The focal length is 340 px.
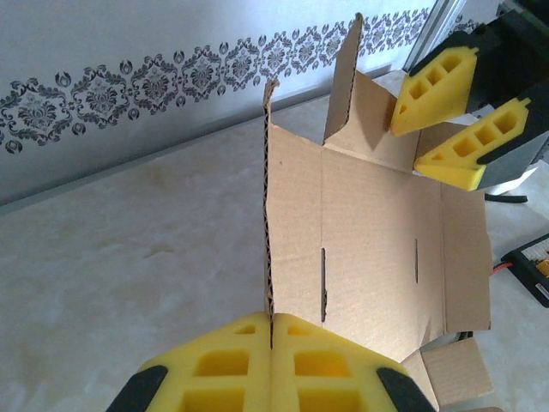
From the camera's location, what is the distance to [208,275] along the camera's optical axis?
32.0 centimetres

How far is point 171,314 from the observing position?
29.0 centimetres

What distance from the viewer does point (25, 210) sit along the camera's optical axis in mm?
327

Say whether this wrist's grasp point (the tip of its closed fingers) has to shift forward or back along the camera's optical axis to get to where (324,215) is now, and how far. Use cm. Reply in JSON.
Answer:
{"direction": "forward", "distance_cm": 8.5}

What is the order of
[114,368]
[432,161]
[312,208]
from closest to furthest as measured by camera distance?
[312,208] → [432,161] → [114,368]

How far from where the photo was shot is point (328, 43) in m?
0.516

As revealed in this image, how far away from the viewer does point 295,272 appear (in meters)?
0.156

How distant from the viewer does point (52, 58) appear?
291 mm

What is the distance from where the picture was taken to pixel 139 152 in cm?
41.7

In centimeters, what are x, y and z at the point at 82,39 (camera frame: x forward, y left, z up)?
(29.6, 16.5, 15.0)

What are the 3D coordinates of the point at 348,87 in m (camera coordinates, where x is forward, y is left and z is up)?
(0.181, -0.043, 0.066)

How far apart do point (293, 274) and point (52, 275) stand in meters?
0.245

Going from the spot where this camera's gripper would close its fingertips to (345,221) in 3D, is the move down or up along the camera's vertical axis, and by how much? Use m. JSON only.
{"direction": "up", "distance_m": 0.027}

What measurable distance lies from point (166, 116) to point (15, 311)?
254 mm

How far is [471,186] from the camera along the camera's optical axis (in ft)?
0.659

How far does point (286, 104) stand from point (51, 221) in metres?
0.363

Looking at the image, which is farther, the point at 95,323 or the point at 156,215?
the point at 156,215

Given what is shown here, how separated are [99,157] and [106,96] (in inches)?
2.93

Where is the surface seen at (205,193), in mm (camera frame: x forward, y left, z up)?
(382, 71, 17)

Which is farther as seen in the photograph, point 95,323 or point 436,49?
point 95,323

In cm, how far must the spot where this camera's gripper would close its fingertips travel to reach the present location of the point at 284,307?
5.6

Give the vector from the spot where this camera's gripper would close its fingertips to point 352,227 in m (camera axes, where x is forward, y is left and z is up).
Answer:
(0.107, -0.049, 0.023)

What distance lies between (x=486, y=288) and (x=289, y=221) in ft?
0.783

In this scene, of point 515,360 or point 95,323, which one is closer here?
point 95,323

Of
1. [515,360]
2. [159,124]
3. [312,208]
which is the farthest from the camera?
[159,124]

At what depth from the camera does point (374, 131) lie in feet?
0.717

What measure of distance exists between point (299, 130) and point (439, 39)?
41.6cm
